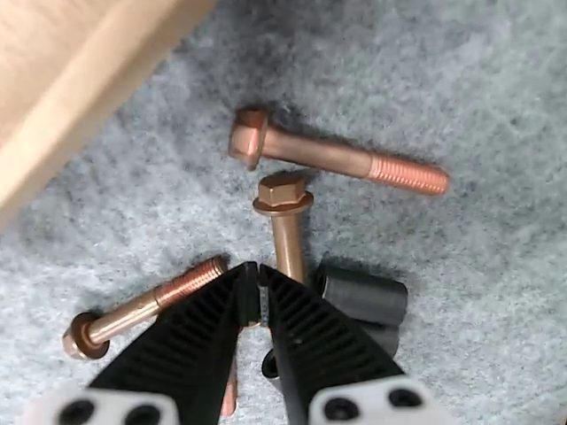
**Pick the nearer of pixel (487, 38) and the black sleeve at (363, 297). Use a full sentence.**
Looking at pixel (487, 38) and the black sleeve at (363, 297), the camera sits closer to pixel (487, 38).

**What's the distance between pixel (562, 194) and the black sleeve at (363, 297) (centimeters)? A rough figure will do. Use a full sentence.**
The 3D distance between pixel (562, 194) and the black sleeve at (363, 297) comes to 9cm.

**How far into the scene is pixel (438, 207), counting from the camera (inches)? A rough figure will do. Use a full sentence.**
Looking through the camera, pixel (438, 207) is about 6in away.

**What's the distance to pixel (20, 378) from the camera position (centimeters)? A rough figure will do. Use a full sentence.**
The camera sees pixel (20, 378) at a depth of 20cm.

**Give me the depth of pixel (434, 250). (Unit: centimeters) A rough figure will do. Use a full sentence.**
The camera sees pixel (434, 250) at a depth of 17cm.

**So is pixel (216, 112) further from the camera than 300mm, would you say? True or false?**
False

